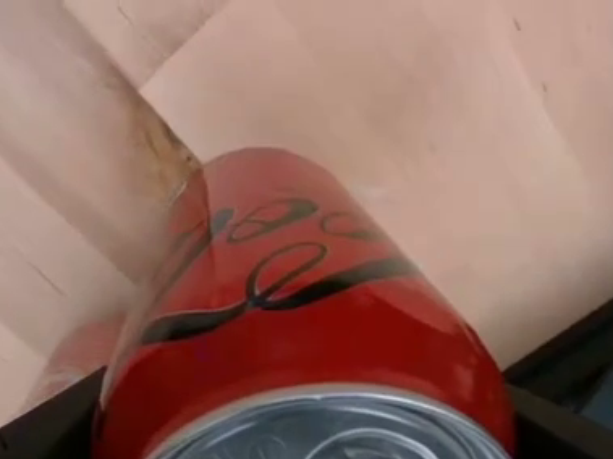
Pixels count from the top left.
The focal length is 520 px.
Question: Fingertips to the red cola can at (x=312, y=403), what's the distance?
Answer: 4.8 centimeters

